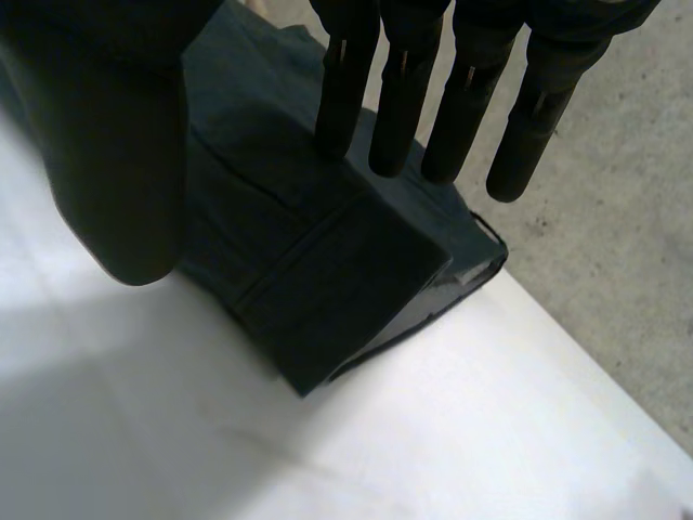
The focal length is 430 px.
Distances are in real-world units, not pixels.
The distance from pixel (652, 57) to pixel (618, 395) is 39.2 centimeters.
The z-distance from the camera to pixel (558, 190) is 54.1 centimeters.
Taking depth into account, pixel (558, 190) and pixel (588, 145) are 6.2 centimeters apart.
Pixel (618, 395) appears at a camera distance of 49.6 centimeters.
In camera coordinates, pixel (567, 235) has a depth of 53.9 centimeters.
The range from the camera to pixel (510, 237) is 57.6 centimeters.
